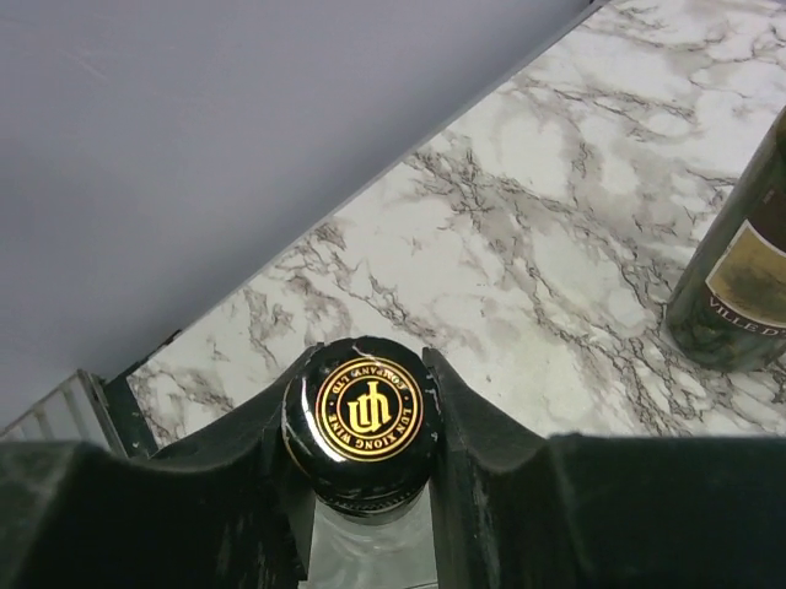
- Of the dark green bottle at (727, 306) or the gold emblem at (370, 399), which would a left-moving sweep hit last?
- The gold emblem.
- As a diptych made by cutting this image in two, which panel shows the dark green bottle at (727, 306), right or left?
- Right.
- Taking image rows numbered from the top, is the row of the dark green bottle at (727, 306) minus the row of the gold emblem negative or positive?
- Negative.
